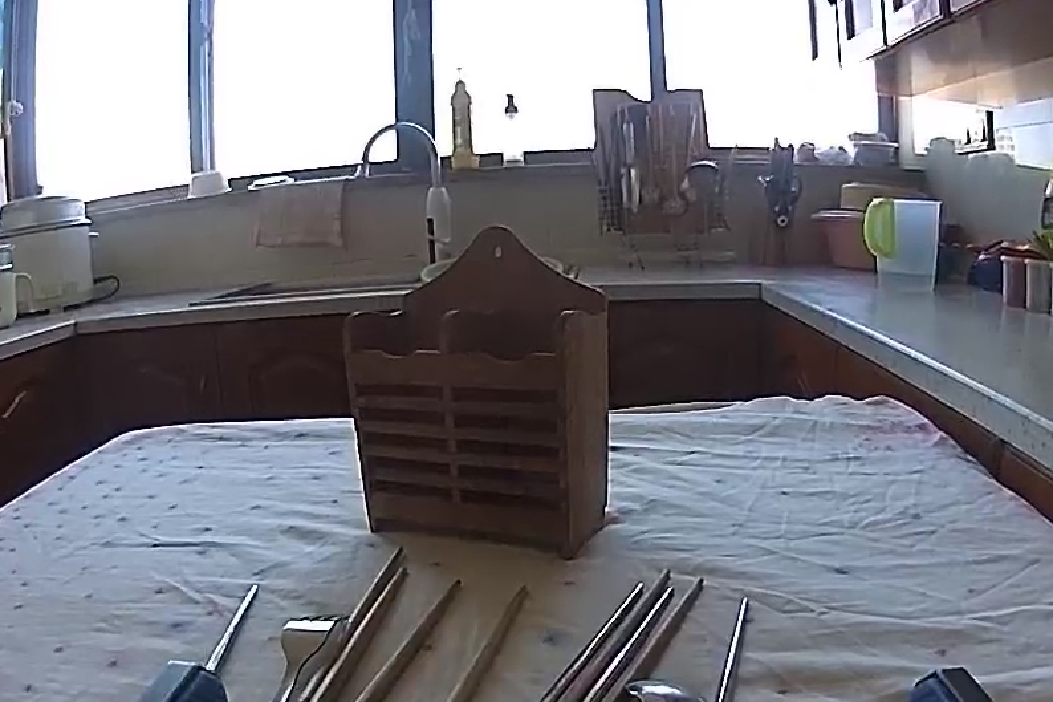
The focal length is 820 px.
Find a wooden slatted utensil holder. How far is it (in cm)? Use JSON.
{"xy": [480, 389], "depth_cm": 46.3}
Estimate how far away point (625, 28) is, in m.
2.044
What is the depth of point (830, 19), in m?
1.674
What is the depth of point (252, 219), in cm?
202.1
